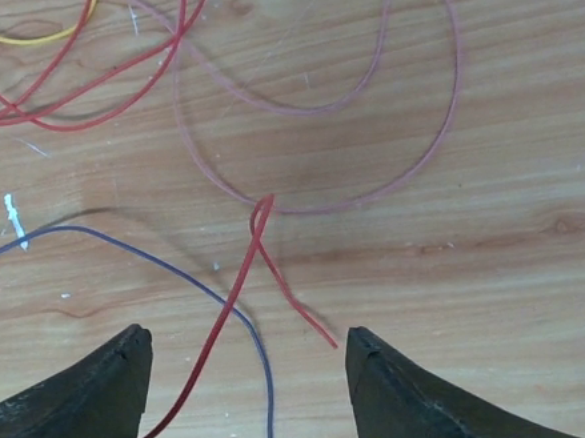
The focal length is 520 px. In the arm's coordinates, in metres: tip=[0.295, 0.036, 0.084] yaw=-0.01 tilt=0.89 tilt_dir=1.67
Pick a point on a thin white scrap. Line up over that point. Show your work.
Thin white scrap: pixel (7, 200)
Going straight down, the gripper lands at: (258, 319)
Offset right in the image ≈ -0.115 m
Offset up in the image ≈ 0.053 m
Image right, in the arm's axes = (cos(yaw), sin(yaw)) = (cos(-0.01), sin(-0.01)) = (1.000, -0.010)
Image up, in the arm's axes = (-sin(yaw), cos(yaw)) = (0.010, 1.000)
Move = offset right * image right + offset up * image up = -0.115 * (1.000, -0.010) + 0.053 * (0.010, 1.000) = (-0.114, 0.054) m
Goal = tip + move = (0.295, 0.036) + (-0.114, 0.054) = (0.181, 0.090) m
Length of the move = sqrt((-0.114)^2 + 0.054^2) = 0.126 m
Lined up before the move (within 0.02 m)? 0.126 >= 0.02, so no
